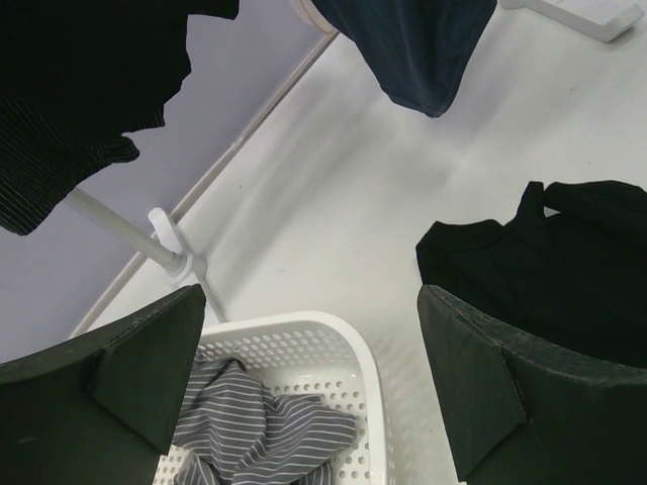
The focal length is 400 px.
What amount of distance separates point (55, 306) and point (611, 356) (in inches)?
29.97

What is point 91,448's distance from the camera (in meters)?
0.079

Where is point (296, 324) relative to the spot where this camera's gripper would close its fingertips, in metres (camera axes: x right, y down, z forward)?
(-0.019, 0.048, 0.181)

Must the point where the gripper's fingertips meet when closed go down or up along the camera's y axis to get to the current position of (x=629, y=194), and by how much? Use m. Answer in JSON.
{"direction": "up", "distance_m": 0.057}

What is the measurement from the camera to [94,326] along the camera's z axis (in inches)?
25.58

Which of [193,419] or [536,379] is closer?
[536,379]

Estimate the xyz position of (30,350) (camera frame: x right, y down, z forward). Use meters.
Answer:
(-0.501, 0.173, 0.663)

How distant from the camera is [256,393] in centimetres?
35.7

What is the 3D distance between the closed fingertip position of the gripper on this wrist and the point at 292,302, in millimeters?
308

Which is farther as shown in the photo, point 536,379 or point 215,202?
point 215,202

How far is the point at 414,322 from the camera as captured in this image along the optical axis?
364mm

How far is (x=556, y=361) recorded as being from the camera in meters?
0.075

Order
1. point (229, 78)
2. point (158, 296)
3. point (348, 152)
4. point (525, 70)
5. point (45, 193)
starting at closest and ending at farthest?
point (45, 193) → point (525, 70) → point (348, 152) → point (158, 296) → point (229, 78)

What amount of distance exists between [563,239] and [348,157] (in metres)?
0.300

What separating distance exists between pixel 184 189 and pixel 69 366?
0.685 meters

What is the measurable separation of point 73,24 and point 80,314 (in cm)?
54.0

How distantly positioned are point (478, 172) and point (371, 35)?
174mm

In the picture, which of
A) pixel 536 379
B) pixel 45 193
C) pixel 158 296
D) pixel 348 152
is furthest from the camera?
pixel 158 296

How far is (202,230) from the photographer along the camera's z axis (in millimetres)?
624

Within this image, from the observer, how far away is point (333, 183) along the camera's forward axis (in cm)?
52.3

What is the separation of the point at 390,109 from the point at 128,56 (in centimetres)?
33.0

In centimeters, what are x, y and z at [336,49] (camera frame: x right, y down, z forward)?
(1.7, -35.9, 70.9)

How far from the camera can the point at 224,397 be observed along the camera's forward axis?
1.147 ft

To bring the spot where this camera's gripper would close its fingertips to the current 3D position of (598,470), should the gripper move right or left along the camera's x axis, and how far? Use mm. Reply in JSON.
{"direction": "right", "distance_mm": 46}

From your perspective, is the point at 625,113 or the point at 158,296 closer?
the point at 625,113

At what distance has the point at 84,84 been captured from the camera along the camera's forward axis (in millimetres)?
335

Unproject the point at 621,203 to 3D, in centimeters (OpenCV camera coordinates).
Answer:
(22.3, -3.4, 29.7)
